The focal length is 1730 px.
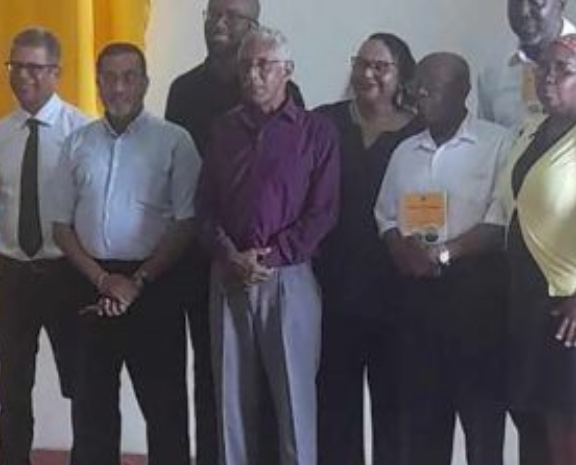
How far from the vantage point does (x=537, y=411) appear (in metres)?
4.40

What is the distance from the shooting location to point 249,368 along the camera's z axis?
15.1 ft

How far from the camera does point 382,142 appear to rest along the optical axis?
15.2ft

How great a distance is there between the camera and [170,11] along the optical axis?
606 centimetres

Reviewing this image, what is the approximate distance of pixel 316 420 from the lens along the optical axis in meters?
4.67

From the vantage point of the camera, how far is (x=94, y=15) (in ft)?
19.9

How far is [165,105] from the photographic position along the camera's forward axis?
18.4 feet

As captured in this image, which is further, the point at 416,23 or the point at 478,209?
the point at 416,23

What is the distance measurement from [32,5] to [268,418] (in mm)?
2024

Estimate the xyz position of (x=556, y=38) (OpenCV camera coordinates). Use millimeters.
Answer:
(688, -498, 4441)

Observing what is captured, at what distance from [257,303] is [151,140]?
1.94ft

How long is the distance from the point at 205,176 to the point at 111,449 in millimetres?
890

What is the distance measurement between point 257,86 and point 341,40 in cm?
138

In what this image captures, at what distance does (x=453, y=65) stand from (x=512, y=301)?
636mm

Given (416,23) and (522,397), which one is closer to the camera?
(522,397)

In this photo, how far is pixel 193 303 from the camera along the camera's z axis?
16.5 feet

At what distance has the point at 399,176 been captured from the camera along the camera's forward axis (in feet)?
14.7

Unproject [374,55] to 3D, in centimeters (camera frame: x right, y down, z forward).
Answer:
(23, -46, 455)

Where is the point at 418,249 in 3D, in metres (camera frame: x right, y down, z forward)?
(0.33, 0.04, 4.43)

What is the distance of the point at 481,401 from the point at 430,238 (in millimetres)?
450
